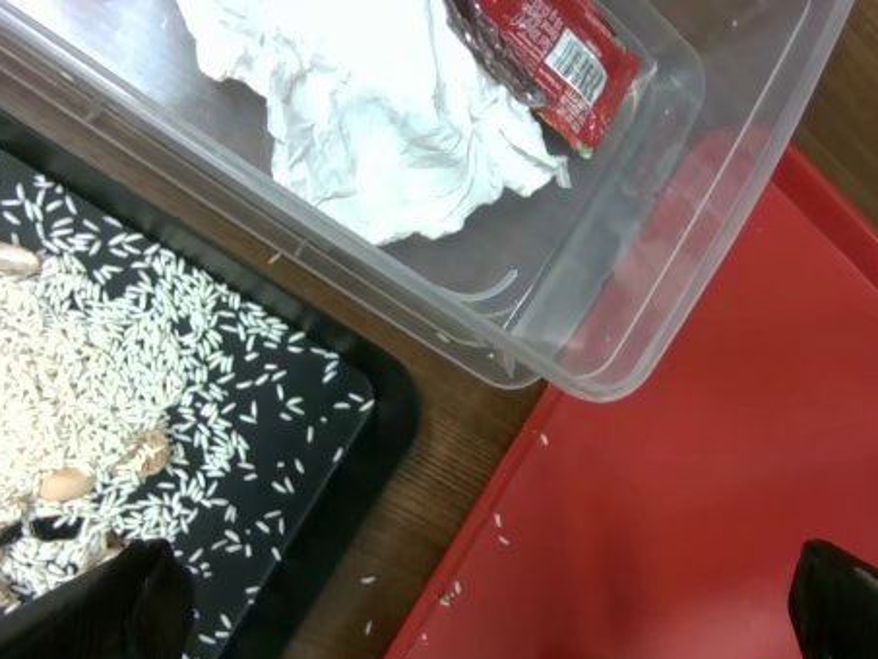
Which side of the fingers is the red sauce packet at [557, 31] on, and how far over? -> Right: 2.8 centimetres.
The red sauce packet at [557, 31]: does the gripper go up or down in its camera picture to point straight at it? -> Up.
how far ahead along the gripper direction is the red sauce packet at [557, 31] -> 22.5 centimetres.
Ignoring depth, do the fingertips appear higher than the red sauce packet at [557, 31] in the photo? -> No.
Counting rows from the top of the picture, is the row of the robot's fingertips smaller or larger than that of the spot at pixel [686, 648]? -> Smaller.
